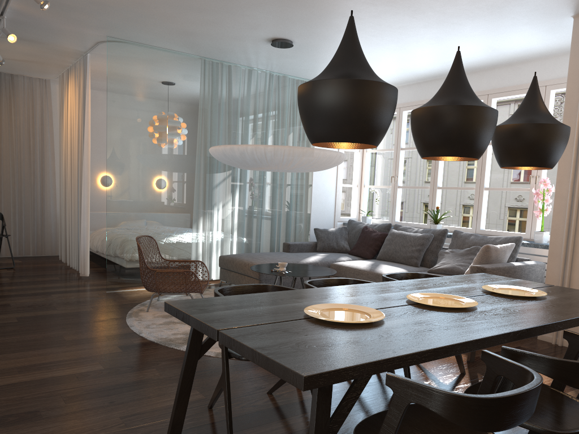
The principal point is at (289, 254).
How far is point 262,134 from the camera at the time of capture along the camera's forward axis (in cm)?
658

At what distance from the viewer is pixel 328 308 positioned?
2.30 meters

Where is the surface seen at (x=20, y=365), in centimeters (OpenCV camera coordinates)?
(-177, 73, 330)

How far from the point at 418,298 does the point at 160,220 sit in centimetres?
402

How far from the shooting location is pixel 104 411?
2682 millimetres

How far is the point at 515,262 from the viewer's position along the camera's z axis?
187 inches

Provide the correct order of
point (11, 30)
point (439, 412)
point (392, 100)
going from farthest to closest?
point (11, 30) → point (392, 100) → point (439, 412)

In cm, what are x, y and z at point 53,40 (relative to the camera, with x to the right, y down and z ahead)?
(-264, -240, 560)

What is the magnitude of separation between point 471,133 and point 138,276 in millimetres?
4492

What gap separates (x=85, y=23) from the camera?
4.96 metres

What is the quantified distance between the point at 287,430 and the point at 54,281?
4.68 metres

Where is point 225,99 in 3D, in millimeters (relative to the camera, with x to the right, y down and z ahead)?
(-792, -1936, 6224)

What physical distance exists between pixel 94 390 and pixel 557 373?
8.00 ft

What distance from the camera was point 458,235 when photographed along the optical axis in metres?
5.58

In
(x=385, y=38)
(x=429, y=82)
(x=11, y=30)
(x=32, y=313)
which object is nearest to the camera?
(x=32, y=313)

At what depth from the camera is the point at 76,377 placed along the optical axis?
3136 millimetres

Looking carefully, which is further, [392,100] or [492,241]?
[492,241]

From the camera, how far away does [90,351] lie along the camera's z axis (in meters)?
3.64

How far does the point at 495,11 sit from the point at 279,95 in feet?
10.2

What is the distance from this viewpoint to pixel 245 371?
337 centimetres

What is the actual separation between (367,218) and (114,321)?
4.08 metres

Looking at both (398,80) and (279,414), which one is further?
(398,80)

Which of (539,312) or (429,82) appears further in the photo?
(429,82)
